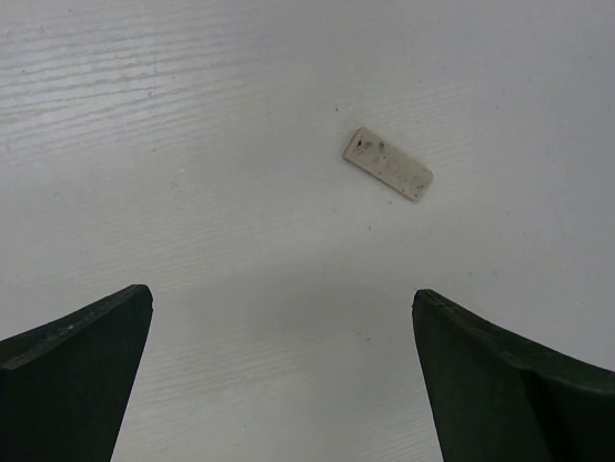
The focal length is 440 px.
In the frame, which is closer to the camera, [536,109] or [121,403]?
[121,403]

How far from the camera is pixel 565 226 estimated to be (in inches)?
11.58

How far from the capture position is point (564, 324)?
11.97 inches

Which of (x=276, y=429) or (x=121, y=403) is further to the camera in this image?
(x=276, y=429)

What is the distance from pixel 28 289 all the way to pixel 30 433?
19.8 centimetres

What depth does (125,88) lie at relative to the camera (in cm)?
24.1

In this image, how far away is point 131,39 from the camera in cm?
23.8

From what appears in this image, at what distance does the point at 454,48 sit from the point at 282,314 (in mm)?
194

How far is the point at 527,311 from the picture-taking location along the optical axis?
298mm

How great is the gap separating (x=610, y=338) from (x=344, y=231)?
21.3cm

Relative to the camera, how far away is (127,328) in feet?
0.42

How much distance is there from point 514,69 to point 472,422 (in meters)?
0.24

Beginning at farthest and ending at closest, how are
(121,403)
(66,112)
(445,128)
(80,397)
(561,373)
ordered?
(445,128) → (66,112) → (121,403) → (80,397) → (561,373)

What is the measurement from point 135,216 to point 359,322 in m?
0.15

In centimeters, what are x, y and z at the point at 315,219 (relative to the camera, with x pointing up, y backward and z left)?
(0.7, -26.7, -0.5)

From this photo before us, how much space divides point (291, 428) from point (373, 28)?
0.837 ft

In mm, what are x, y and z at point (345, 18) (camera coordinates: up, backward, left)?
(123, -255, -22)

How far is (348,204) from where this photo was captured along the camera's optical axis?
0.27 meters

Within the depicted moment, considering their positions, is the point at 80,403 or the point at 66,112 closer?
the point at 80,403

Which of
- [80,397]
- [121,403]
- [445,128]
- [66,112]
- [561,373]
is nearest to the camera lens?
[561,373]

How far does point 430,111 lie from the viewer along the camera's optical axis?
270 millimetres

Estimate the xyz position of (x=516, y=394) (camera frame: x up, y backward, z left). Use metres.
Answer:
(-0.030, -0.079, -0.039)

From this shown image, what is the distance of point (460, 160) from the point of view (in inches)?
10.90
